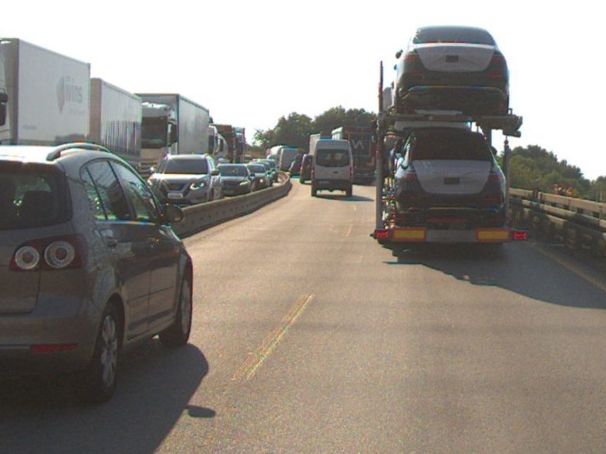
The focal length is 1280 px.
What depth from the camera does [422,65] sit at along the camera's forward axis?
20.4 meters

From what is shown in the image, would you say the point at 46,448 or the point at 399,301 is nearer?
the point at 46,448

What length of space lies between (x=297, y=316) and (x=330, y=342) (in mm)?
1963

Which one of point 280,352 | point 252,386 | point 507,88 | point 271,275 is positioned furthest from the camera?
point 507,88

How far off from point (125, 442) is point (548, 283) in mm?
10301

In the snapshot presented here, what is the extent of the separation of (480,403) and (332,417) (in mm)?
1061

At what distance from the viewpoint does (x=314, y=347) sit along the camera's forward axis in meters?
10.8

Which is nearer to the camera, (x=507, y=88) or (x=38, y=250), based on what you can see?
(x=38, y=250)

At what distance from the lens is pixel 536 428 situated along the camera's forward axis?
7458mm

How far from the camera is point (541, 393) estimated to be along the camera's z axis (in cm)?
862

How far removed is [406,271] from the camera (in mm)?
18608

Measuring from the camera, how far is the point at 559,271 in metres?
18.6

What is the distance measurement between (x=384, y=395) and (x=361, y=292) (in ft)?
22.5

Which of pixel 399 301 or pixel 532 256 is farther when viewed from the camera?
pixel 532 256

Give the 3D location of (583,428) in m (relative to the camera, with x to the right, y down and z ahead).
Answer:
(1.65, 1.14, 7.52)

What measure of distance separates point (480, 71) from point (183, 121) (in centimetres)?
3338

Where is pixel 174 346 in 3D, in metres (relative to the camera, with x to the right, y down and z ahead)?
(-0.98, 0.88, 10.15)

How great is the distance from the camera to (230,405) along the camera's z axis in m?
8.29

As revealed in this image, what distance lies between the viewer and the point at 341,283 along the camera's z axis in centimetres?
1641

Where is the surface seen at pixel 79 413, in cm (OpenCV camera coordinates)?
(-126, 101, 762)

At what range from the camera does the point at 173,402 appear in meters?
8.40

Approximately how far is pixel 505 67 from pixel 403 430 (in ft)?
43.9

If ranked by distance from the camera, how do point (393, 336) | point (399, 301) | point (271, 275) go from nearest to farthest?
1. point (393, 336)
2. point (399, 301)
3. point (271, 275)
